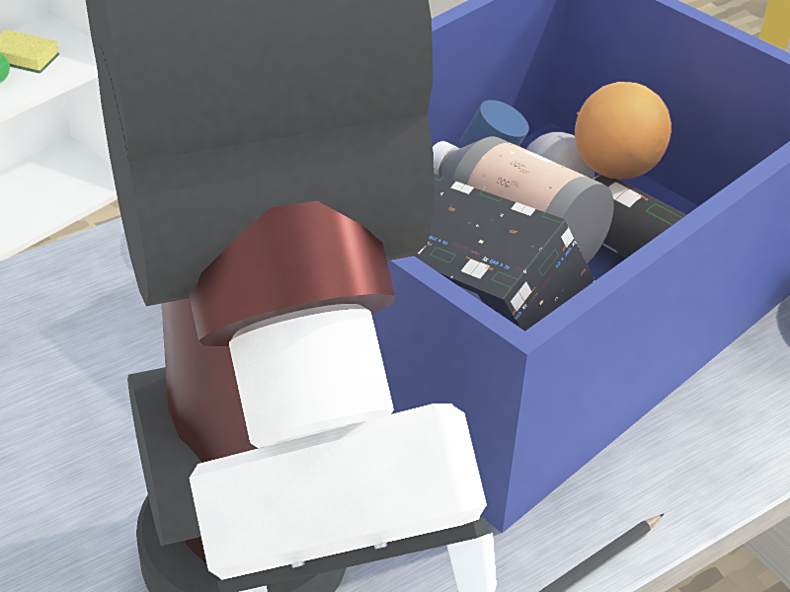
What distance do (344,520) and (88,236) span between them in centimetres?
66.9

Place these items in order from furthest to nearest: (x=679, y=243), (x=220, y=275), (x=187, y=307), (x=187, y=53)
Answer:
(x=679, y=243), (x=187, y=307), (x=220, y=275), (x=187, y=53)

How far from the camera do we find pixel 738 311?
3.324ft

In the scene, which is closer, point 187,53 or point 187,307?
point 187,53

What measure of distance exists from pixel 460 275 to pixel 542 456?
0.429ft

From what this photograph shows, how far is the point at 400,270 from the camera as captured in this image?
83.8 cm

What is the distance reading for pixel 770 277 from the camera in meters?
1.028

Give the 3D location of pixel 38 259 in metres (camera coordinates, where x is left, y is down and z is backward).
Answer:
(0.290, -0.029, -1.086)

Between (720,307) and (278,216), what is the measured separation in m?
0.563

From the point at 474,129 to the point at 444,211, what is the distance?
149 mm

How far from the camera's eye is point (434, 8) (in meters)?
2.583

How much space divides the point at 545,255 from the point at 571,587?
217 mm

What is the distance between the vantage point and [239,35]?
1.508 feet

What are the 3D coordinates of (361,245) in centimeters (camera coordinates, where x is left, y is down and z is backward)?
(1.3, -1.9, -50.7)

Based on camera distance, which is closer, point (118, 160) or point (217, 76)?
point (217, 76)

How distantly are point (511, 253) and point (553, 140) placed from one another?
28.0 centimetres

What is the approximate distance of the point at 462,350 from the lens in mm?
830

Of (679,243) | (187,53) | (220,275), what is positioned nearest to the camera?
(187,53)

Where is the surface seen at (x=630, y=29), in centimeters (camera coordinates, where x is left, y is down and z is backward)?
(-19.8, -22.4, -112.3)

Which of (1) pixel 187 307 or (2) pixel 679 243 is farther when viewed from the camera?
(2) pixel 679 243

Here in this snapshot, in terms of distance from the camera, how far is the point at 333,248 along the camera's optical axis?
49.8cm

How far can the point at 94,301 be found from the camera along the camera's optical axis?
1052 millimetres

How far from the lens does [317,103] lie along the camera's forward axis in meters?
0.480
